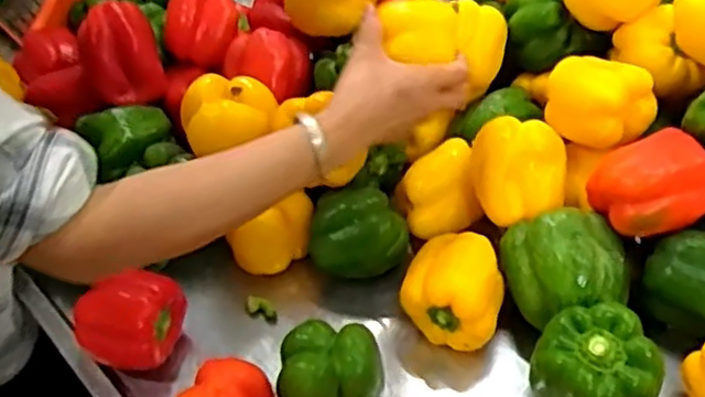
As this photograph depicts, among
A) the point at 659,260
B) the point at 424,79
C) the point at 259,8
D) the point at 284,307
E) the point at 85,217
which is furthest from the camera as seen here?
the point at 259,8

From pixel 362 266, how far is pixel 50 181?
33.2 centimetres

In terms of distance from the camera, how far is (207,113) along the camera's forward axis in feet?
2.329

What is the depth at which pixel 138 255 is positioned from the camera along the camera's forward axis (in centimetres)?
56.8

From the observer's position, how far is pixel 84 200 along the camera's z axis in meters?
0.528

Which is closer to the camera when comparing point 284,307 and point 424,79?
point 424,79

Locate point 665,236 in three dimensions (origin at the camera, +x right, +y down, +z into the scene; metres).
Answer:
(0.287, 0.035, 0.690)

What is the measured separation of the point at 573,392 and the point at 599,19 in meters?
0.393

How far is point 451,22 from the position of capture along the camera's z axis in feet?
2.218

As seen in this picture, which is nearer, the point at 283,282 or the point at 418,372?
the point at 418,372

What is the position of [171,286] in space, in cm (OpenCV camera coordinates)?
(-17.1, 8.3, 71.2)

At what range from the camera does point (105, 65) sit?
0.856 metres

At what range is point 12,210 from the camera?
1.653 ft

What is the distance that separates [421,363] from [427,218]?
0.145 meters

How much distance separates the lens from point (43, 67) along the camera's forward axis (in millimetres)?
933

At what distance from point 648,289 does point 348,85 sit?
33.3 cm

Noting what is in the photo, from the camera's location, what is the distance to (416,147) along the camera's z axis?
82.8 cm

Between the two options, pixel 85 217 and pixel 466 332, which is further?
pixel 466 332

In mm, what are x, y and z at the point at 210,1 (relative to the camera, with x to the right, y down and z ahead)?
(-166, -230, 882)

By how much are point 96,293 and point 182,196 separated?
20.6cm

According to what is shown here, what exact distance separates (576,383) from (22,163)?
1.453 ft

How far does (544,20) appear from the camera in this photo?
0.815 m

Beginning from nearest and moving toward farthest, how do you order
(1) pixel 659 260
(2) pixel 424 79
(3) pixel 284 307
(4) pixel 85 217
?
(4) pixel 85 217
(2) pixel 424 79
(1) pixel 659 260
(3) pixel 284 307
